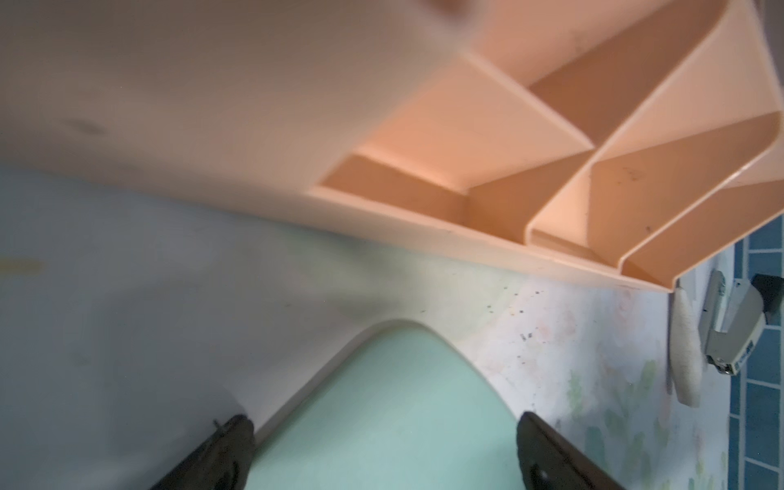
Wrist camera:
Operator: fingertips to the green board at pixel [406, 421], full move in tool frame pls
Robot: right by 0.009 m, down by 0.031 m and forward by 0.015 m
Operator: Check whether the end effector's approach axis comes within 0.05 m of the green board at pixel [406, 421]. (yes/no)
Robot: yes
